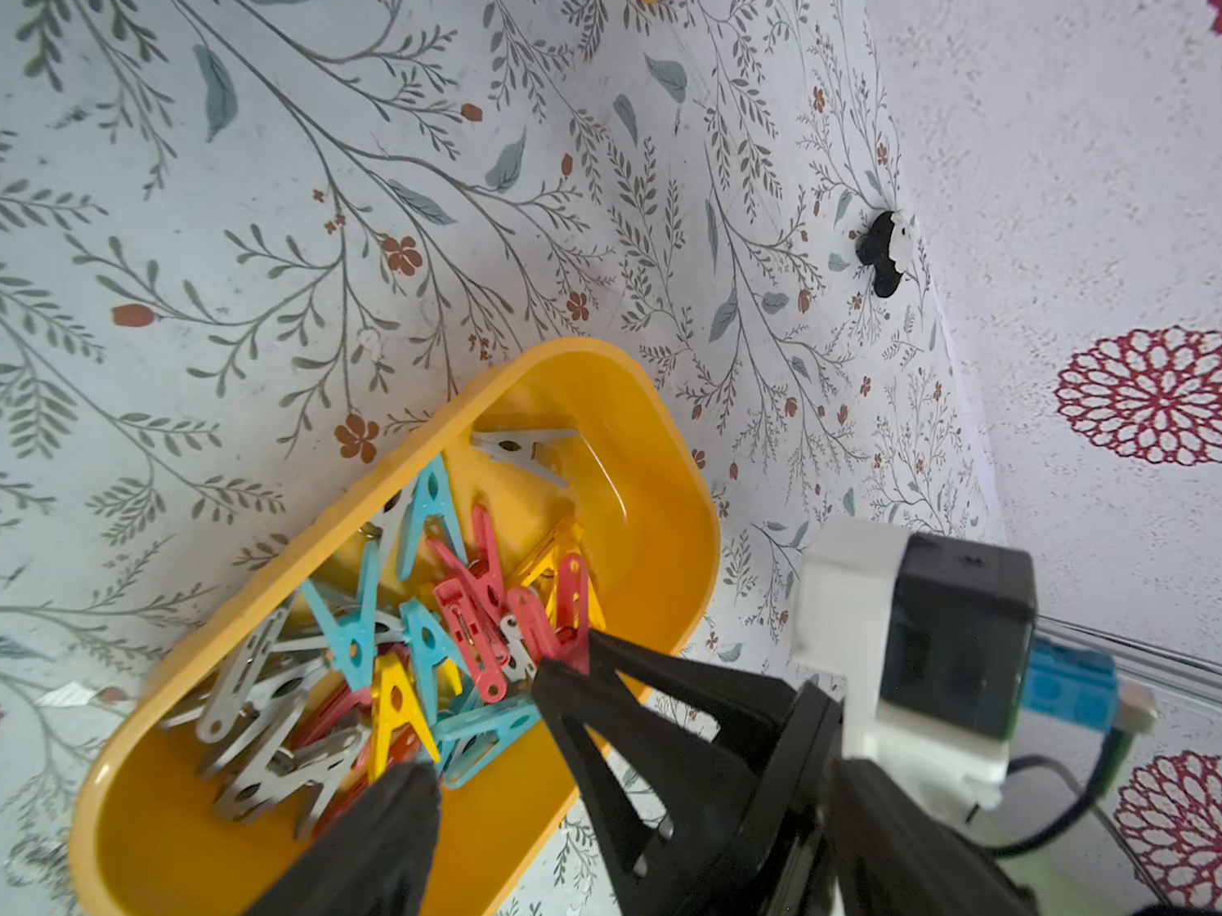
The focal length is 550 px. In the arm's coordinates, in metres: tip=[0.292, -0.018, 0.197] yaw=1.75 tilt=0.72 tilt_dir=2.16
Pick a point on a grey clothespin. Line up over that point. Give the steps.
Grey clothespin: at (512, 448)
Spot straight below the gripper: (377, 534)
Gap right in the image ≈ 0.063 m
Gap up in the image ≈ 0.029 m
Image right, in the arm's axes = (cos(yaw), sin(yaw)) = (cos(1.75), sin(1.75)) = (-0.178, 0.984)
Image up, in the arm's axes = (-sin(yaw), cos(yaw)) = (-0.984, -0.178)
Move = gap right × image right + gap up × image up = 0.063 × (-0.178, 0.984) + 0.029 × (-0.984, -0.178) = (-0.040, 0.057) m
Goal = tip + move = (0.292, -0.018) + (-0.040, 0.057) = (0.252, 0.039) m
Length of the move = √((-0.040)² + 0.057²) = 0.070 m
Already lined up (within 0.02 m)? 0.070 ≥ 0.02, so no
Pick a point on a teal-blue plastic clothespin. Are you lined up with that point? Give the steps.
Teal-blue plastic clothespin: at (431, 498)
Spot straight below the gripper: (377, 534)
Gap right in the image ≈ 0.023 m
Gap up in the image ≈ 0.012 m
Image right, in the arm's axes = (cos(yaw), sin(yaw)) = (cos(1.75), sin(1.75)) = (-0.178, 0.984)
Image up, in the arm's axes = (-sin(yaw), cos(yaw)) = (-0.984, -0.178)
Move = gap right × image right + gap up × image up = 0.023 × (-0.178, 0.984) + 0.012 × (-0.984, -0.178) = (-0.016, 0.020) m
Goal = tip + move = (0.292, -0.018) + (-0.016, 0.020) = (0.276, 0.002) m
Length of the move = √((-0.016)² + 0.020²) = 0.026 m
Lined up (within 0.02 m)? 0.026 ≥ 0.02, so no
